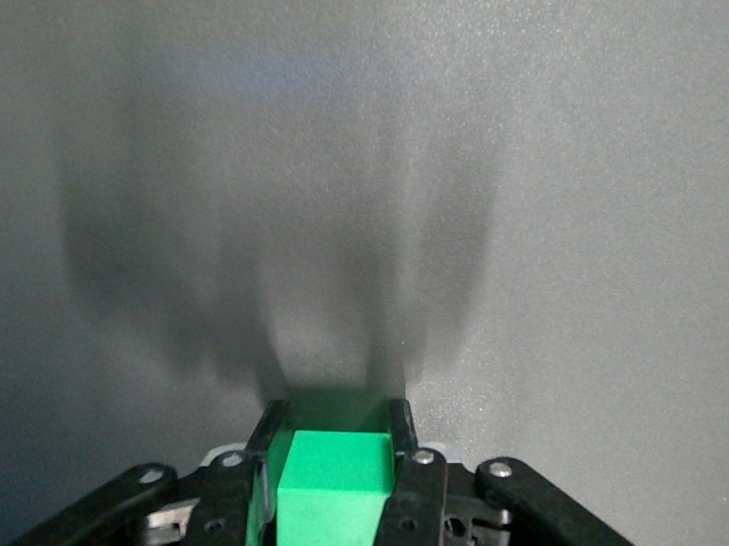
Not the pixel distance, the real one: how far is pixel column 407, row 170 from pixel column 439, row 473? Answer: 3.5in
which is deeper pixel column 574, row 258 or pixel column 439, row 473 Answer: pixel column 574, row 258
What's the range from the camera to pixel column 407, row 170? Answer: 5.5in
